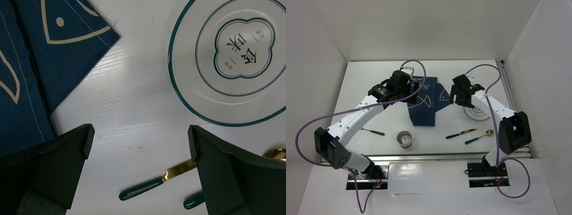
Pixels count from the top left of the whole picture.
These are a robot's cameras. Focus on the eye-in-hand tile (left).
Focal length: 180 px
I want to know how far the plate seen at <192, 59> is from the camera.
The camera is 22.1 cm from the plate seen at <192, 59>.
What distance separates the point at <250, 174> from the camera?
Looks like 6.4 cm.
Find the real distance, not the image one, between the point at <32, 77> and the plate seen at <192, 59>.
approx 21.4 cm
